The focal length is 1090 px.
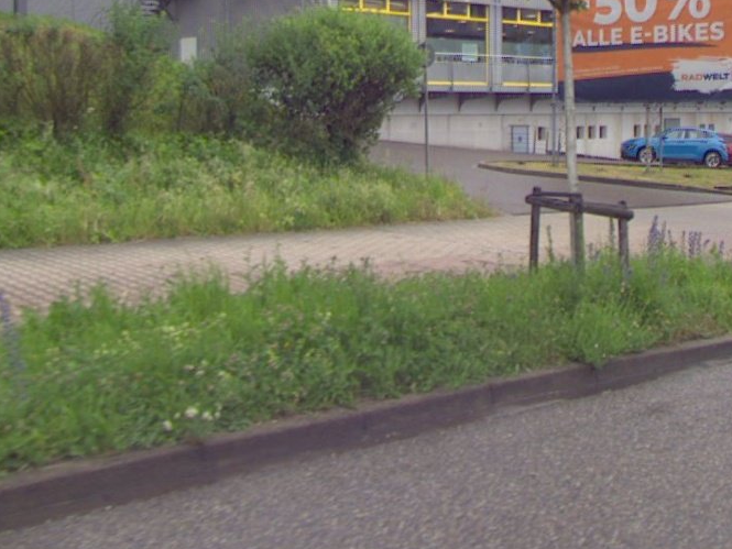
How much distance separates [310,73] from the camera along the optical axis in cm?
1619

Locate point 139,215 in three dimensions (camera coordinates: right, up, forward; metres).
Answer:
(-2.59, 0.66, 12.52)

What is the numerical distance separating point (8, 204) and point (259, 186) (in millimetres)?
3211

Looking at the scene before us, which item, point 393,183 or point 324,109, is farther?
point 324,109

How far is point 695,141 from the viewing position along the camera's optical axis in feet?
141

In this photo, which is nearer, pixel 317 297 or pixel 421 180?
pixel 317 297

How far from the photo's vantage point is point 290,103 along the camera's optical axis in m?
16.5

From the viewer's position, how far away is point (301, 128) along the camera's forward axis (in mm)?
16936

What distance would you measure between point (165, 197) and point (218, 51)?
438 centimetres

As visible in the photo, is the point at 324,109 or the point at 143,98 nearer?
the point at 143,98

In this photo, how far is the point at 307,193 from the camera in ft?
50.1

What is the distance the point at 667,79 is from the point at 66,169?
15081mm

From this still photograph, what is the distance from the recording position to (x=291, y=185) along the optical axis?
47.8 ft

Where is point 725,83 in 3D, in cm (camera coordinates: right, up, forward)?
(776, 398, 2337)

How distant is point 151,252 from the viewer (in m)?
11.1

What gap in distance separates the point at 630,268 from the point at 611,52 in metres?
18.1

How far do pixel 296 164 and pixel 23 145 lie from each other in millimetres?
4118

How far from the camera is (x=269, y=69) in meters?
16.9

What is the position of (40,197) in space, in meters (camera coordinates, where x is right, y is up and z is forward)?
(-3.56, 0.81, 11.87)

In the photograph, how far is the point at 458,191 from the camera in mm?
17956

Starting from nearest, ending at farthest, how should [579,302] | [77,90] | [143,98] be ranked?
1. [579,302]
2. [77,90]
3. [143,98]

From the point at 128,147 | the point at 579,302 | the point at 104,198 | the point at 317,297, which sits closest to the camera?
the point at 317,297

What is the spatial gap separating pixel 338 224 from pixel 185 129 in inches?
132
